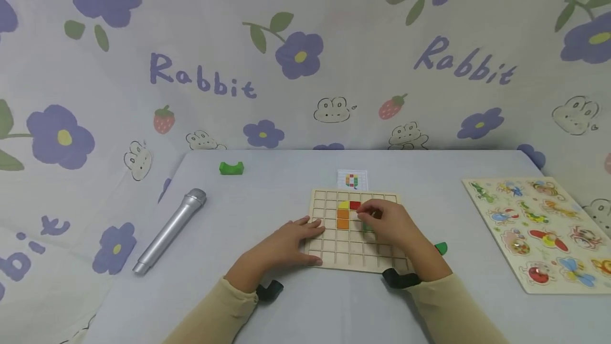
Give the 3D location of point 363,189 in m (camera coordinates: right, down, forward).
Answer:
(0.166, 0.054, 0.655)

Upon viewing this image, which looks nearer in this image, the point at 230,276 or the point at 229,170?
the point at 230,276

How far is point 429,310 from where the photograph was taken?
16.10 inches

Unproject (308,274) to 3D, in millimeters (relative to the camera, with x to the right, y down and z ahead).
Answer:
(17, 230, 502)

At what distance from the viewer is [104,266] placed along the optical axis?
50.0cm

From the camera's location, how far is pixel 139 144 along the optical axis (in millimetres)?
580

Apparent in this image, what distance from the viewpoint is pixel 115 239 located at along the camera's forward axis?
522mm

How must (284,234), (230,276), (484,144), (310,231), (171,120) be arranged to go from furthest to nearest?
1. (484,144)
2. (171,120)
3. (310,231)
4. (284,234)
5. (230,276)

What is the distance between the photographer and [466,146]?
31.59 inches

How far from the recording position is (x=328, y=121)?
67.9 centimetres

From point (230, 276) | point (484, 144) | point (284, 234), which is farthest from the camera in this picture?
point (484, 144)

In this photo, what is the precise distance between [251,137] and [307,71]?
28.2 cm

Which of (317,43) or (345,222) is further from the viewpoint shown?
(345,222)

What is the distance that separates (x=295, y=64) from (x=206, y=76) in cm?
21.6

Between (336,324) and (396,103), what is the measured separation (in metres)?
0.574

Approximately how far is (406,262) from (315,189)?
0.912ft

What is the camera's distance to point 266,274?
0.492 metres

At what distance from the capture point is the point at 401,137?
763 millimetres

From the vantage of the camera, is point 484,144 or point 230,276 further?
point 484,144

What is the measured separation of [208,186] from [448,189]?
1.064 meters

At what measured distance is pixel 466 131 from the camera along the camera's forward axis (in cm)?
72.8

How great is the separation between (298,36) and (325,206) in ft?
1.390

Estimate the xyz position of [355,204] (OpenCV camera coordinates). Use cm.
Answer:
(13.4, 9.2, 61.3)
